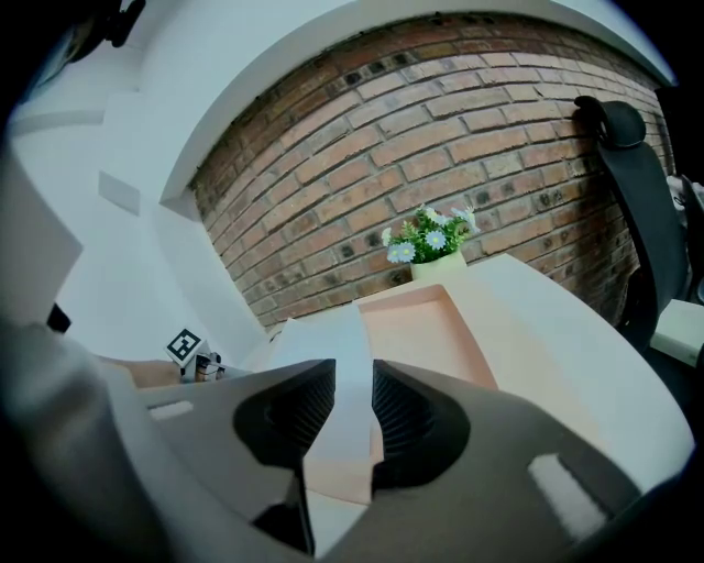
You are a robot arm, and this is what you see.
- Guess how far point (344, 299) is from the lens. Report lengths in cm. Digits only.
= 49.9
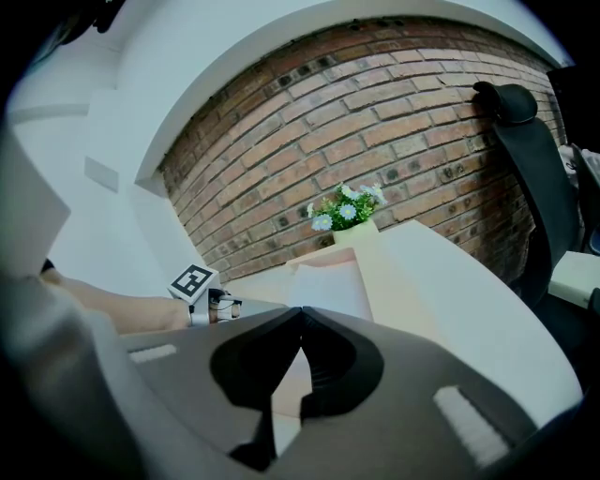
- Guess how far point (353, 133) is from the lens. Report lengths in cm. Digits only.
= 32.6
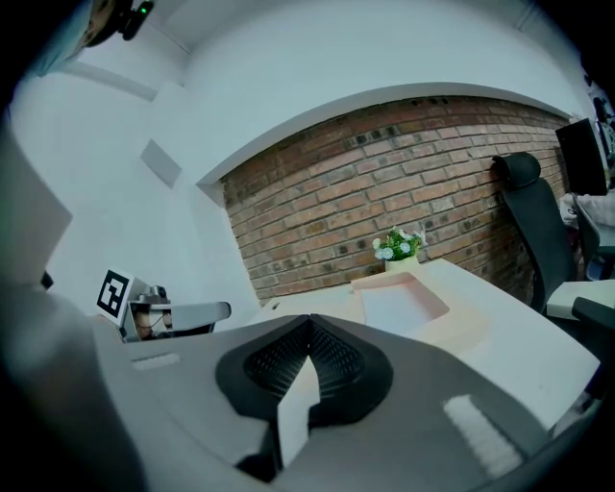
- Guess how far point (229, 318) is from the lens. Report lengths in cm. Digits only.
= 55.2
